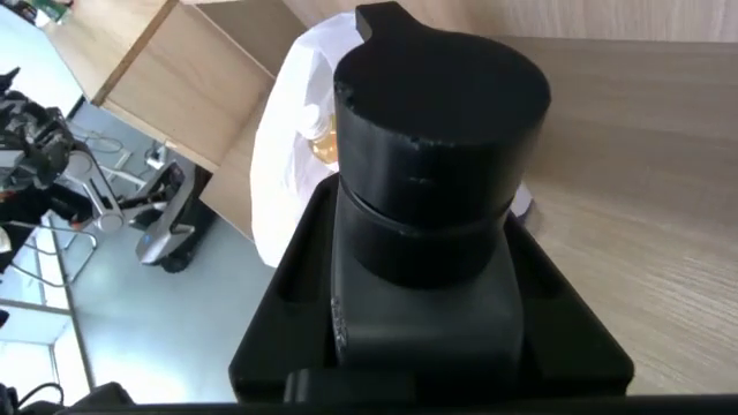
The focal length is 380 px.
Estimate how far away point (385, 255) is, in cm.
7.0
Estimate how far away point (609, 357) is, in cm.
6.9
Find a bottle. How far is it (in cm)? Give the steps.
Location: (316, 130)
Edge pixels: (315, 103), (319, 159)
Span in pixels = sqrt((319 - 315)^2 + (159 - 103)^2) = 56 px
Real span ≈ 6.8 cm
Depth = focal length * real span / span in pixels = 380 * 6.8 / 56 = 46.1 cm
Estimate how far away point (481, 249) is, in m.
0.07
